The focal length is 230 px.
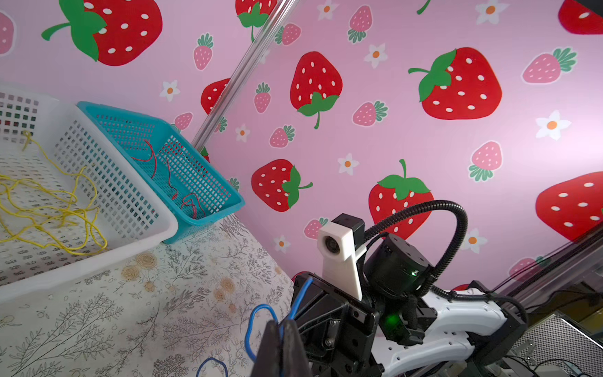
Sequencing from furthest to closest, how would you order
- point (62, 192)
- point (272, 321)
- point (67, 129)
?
point (67, 129), point (62, 192), point (272, 321)

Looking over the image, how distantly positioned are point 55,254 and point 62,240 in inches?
1.11

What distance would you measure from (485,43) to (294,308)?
2.514 ft

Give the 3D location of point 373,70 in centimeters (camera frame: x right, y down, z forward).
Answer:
(20.6, -31.8, 71.4)

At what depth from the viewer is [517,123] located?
0.630 metres

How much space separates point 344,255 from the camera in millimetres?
237

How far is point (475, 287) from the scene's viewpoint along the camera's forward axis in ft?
1.541

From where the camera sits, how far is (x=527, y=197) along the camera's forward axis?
630mm

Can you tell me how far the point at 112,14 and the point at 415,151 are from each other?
776mm

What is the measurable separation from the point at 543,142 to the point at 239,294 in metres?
0.802

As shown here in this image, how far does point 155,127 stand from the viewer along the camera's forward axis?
2.103ft

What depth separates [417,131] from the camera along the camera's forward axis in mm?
687

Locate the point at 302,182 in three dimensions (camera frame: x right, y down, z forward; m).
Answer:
(-0.001, -0.017, 0.781)

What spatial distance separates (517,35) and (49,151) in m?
1.059

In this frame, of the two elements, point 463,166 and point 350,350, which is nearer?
point 350,350

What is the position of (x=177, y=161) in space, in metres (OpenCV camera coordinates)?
(-0.374, -0.075, 0.669)

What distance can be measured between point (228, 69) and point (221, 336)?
29.17 inches

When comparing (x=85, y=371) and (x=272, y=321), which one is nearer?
(x=272, y=321)

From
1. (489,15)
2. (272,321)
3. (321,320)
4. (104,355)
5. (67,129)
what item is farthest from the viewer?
(489,15)

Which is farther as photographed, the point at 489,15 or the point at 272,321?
the point at 489,15

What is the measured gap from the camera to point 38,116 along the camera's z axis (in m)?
0.386

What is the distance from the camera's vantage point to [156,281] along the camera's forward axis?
394mm

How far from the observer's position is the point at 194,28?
605 millimetres
